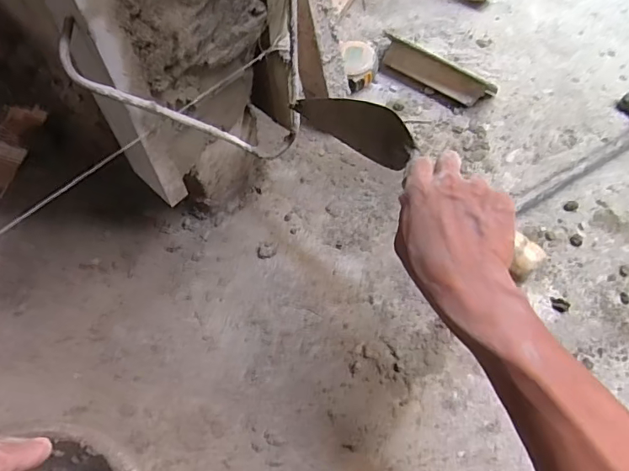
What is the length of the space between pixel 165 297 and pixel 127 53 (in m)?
0.313

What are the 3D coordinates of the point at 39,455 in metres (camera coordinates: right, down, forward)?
(-0.129, 0.103, 0.215)

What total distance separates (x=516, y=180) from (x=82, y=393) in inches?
24.59

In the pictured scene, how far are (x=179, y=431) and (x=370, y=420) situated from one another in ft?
0.694

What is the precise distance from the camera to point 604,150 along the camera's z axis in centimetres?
67.4

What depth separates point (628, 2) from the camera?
0.851m

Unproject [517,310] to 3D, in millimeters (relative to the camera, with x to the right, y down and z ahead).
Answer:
(132, 49, 313)

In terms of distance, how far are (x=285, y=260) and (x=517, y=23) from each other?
1.943ft

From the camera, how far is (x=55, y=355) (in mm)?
546

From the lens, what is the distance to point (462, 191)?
35.2 cm

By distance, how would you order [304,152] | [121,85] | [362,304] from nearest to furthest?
[121,85] < [362,304] < [304,152]

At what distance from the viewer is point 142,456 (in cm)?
50.8

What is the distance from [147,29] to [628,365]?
611mm

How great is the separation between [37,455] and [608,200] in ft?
2.331

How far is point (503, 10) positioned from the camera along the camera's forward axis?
0.832m

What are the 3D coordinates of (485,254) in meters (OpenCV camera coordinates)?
(0.118, 0.013, 0.332)

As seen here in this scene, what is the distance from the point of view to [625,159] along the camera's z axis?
691mm

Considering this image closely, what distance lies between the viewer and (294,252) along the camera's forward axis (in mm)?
619

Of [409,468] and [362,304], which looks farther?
[362,304]

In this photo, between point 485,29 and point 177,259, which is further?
point 485,29

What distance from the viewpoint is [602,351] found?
1.850 ft

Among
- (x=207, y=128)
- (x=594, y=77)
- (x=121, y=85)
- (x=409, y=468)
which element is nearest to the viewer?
(x=121, y=85)

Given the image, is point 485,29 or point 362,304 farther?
point 485,29
